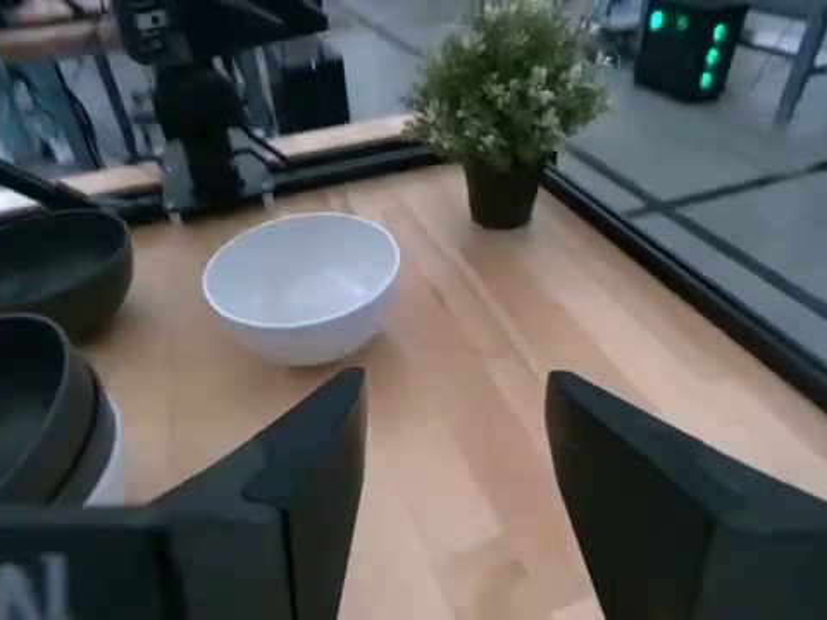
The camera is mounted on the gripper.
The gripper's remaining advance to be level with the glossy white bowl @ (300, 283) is 387 millimeters.
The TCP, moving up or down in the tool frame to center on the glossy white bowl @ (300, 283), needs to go 101 millimeters down.
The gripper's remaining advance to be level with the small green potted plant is 411 millimeters.
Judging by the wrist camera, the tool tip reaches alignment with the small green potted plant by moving up.
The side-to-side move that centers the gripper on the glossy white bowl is 99 millimeters to the left.
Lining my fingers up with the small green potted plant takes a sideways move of 87 millimeters to the right.
